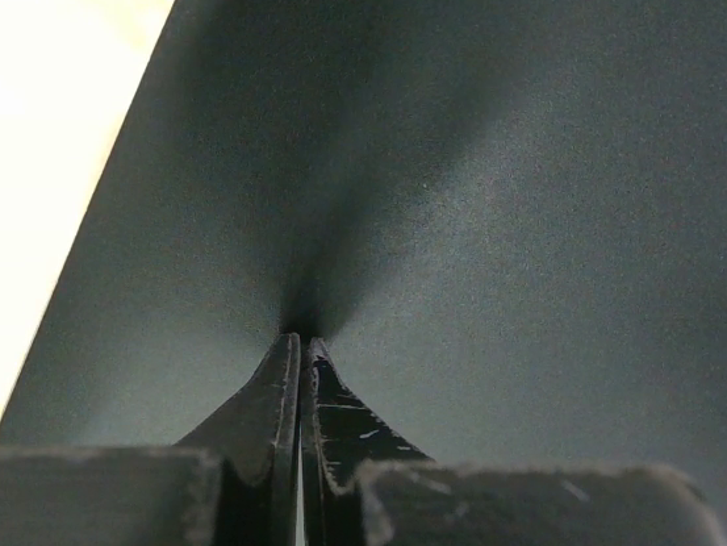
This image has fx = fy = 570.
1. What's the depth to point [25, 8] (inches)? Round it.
Point [25, 8] sits about 4 inches away.
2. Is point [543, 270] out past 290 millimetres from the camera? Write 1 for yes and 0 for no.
0
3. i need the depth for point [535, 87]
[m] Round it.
Point [535, 87] sits about 0.12 metres away.
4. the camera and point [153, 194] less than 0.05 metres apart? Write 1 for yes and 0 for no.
0
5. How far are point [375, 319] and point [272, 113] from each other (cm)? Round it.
I get 6 centimetres.
